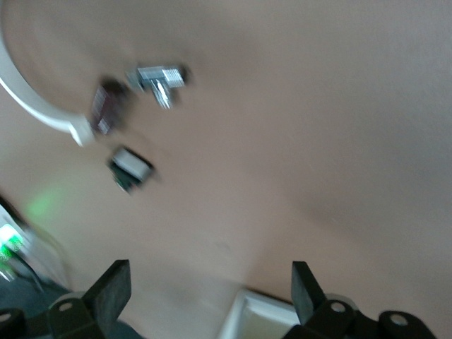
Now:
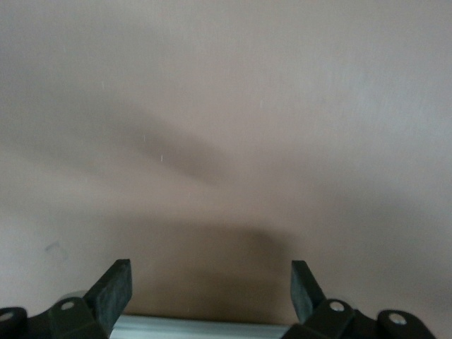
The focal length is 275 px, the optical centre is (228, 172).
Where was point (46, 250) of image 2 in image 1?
[217, 245]
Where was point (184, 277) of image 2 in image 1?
hidden
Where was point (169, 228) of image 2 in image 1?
[316, 259]
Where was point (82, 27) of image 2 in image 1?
[314, 129]
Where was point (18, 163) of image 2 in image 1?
[220, 196]
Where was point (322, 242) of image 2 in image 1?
[435, 300]
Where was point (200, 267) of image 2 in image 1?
[326, 284]
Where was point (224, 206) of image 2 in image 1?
[367, 259]
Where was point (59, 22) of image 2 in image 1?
[297, 122]
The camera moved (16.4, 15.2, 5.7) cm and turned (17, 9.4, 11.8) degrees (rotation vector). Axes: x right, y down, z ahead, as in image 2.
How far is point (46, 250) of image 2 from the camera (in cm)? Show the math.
Match in image 1: (217, 245)
Lens distortion: small
Without the rotation = (217, 245) rotated by (-17, -9.4, -11.8) degrees = (193, 351)
Parallax in x = 193 - 46 = 147 px
Pixels from centre = 193 - 228 = -35 px
Depth = (focal length * move right - pixels from centre * move ahead) / parallax = (275 * 16.4 - (-35) * 5.7) / 147 = (4510 - (-199.5)) / 147 = 4709.5 / 147 = 32.0 cm
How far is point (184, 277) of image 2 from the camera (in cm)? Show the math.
Match in image 1: hidden, so can't triangulate
Depth by eye: about 32.6 cm
